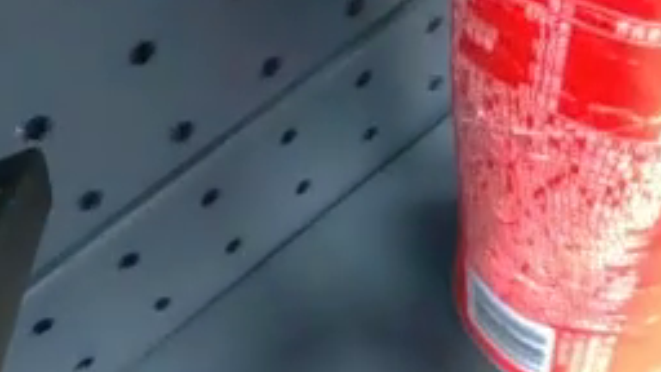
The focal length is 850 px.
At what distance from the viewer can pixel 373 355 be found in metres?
0.223

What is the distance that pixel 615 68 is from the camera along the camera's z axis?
0.117m

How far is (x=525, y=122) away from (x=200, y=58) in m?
0.075

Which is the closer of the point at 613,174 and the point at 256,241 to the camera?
the point at 613,174

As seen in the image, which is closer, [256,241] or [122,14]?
[122,14]

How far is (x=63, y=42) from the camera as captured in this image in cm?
15.3

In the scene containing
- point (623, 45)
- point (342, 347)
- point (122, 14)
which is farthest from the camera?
point (342, 347)

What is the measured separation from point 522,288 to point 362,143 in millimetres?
85

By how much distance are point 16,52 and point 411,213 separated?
130 mm

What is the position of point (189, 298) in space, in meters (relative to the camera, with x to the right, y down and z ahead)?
(-0.038, 0.030, 0.227)

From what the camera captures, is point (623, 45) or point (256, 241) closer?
point (623, 45)

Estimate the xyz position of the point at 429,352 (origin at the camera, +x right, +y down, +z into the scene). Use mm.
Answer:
(26, 44, 222)

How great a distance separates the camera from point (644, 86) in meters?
0.118

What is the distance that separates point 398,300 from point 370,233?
23 millimetres

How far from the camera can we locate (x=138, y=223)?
0.639 feet

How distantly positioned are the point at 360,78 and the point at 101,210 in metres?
0.077

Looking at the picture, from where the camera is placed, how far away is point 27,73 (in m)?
0.152

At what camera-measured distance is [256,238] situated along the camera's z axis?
9.12 inches

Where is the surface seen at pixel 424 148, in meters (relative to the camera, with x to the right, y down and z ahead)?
(0.028, -0.011, 0.260)

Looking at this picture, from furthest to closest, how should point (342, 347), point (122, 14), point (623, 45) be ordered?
1. point (342, 347)
2. point (122, 14)
3. point (623, 45)

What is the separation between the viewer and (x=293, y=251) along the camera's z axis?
0.242 meters

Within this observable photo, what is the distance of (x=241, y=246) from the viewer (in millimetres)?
229
